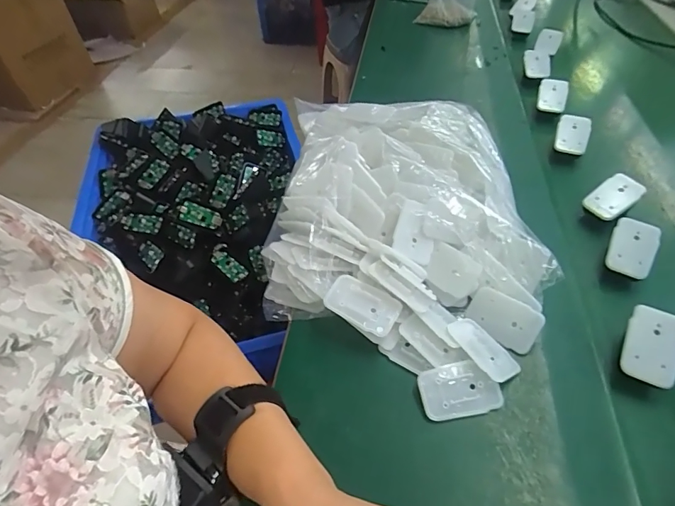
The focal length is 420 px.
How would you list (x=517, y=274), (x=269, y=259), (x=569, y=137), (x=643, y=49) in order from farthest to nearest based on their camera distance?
(x=643, y=49), (x=569, y=137), (x=269, y=259), (x=517, y=274)

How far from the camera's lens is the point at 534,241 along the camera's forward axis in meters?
0.414

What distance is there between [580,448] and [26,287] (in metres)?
0.387

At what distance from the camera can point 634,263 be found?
0.422 metres

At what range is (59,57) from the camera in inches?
73.87

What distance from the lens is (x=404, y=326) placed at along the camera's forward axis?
404mm

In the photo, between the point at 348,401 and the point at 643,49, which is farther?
the point at 643,49

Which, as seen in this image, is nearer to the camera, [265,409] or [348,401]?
[265,409]

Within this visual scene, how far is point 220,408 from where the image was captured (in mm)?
300

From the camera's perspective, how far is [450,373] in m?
0.372

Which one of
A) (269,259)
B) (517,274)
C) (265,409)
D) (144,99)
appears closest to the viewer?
(265,409)

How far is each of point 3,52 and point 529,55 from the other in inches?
75.15

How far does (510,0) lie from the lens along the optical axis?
101.7cm

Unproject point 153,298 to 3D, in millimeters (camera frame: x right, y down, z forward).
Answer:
(-140, 35, 339)

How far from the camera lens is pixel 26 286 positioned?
7.71 inches

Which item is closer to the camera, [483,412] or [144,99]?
[483,412]

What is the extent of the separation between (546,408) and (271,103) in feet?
2.593

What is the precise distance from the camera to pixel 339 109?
57.1cm

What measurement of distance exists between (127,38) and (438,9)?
186.4 centimetres

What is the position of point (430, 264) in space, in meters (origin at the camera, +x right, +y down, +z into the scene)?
(0.098, 0.012, 0.438)

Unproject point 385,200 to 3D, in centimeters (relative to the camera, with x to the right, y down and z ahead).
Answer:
(5.4, -5.8, 46.8)

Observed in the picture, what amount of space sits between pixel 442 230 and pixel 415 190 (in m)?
0.057

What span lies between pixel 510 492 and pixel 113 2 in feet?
8.471
